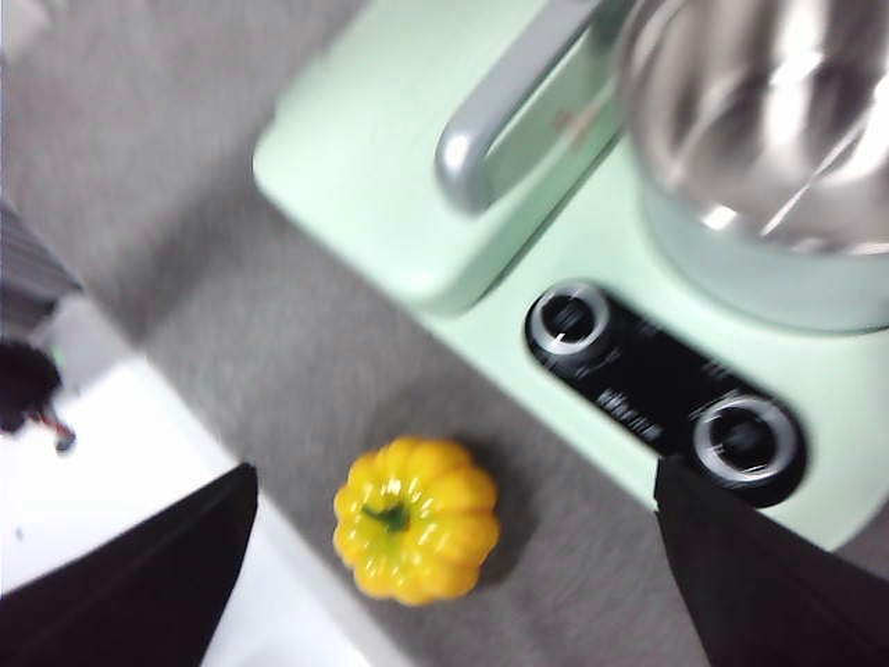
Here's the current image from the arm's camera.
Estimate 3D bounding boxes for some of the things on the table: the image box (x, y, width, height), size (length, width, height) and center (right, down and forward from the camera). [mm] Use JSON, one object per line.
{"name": "yellow toy pumpkin", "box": [333, 436, 167, 170], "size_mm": [79, 76, 50], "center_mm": [-10, 96, 325]}

